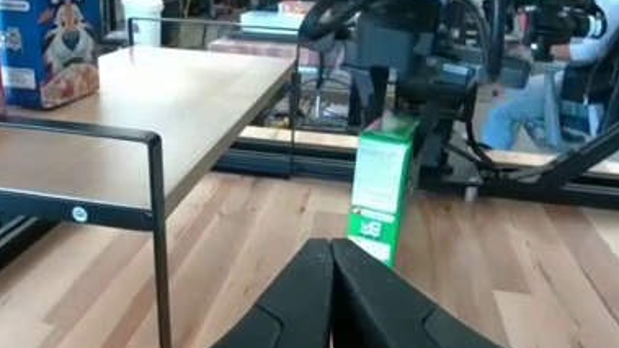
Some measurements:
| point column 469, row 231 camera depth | 55.8 cm |
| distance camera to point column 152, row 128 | 33.8 cm |
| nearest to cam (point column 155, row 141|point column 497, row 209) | point column 155, row 141 |
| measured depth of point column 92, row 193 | 23.9 cm |
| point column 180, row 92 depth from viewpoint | 42.6 cm |
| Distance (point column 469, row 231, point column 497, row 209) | 7.3 cm |
